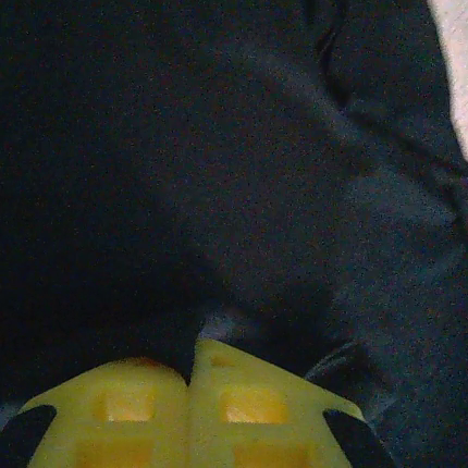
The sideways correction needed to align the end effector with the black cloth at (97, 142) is 2.9 cm to the left.
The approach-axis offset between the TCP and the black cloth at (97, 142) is 5.8 cm.
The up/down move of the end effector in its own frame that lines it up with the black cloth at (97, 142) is 3.1 cm up.
